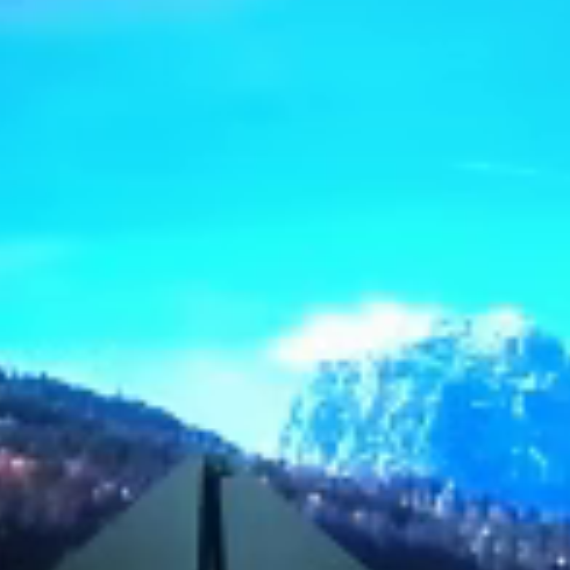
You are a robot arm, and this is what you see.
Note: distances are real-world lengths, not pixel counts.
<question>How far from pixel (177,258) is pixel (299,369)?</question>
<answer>10.3 cm</answer>
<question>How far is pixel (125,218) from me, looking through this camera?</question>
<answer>78.7 cm</answer>
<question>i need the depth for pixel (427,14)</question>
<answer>86.3 cm</answer>
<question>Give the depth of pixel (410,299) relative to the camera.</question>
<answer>72.8 cm</answer>
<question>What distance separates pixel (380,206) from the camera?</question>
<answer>77.1 cm</answer>
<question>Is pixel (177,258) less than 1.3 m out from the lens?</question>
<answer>yes</answer>
